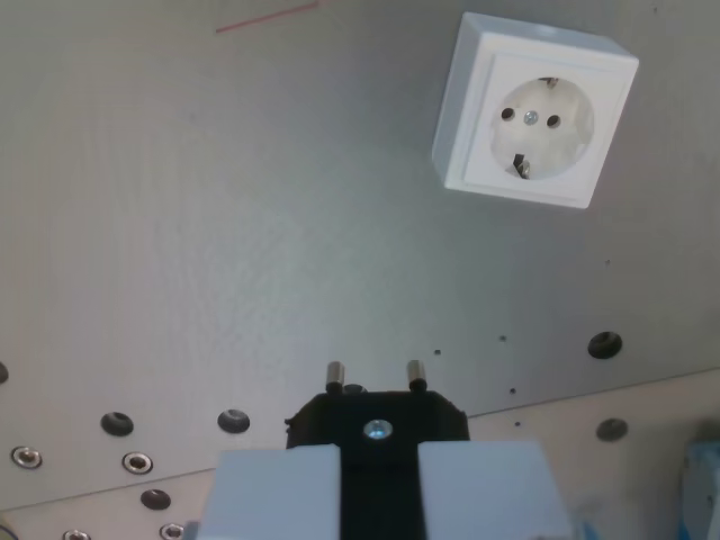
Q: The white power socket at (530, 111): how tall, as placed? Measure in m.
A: 0.053 m
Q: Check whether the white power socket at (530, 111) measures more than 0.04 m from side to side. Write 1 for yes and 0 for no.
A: 1
